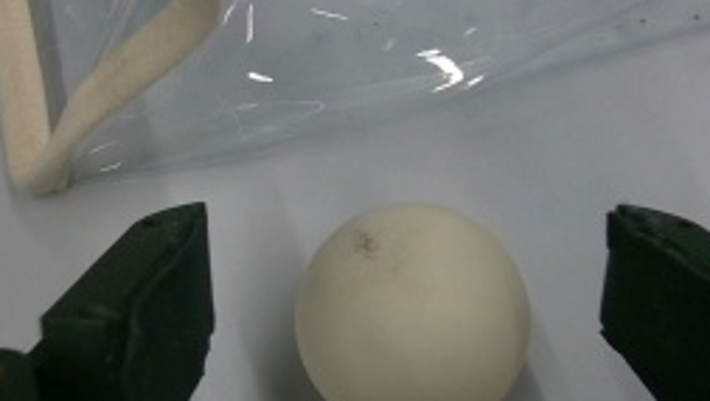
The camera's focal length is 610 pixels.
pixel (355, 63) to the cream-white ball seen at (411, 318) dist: 83 millimeters
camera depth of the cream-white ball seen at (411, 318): 88 millimeters
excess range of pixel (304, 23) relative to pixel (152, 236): 76 millimeters
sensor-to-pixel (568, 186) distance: 139 millimeters
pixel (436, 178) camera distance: 140 millimeters
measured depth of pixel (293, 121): 145 millimeters
